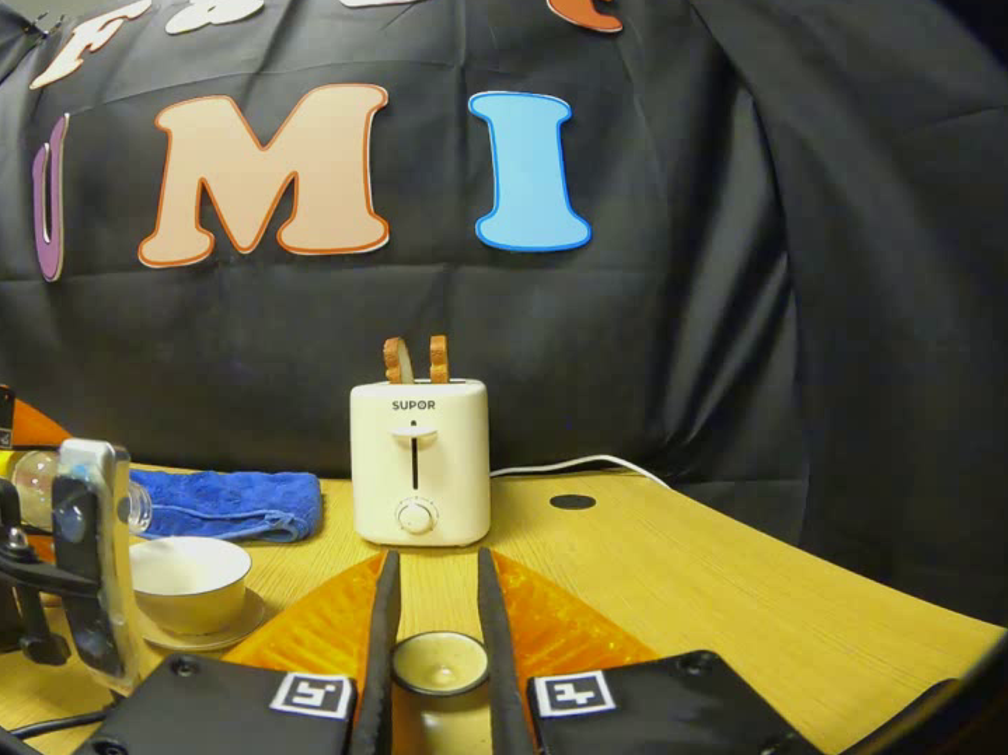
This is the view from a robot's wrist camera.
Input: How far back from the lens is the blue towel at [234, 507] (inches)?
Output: around 16 in
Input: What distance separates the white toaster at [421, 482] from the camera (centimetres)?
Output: around 39 cm
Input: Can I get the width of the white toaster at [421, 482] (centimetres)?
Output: around 13 cm
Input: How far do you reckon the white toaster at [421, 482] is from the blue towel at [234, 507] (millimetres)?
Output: around 209 mm
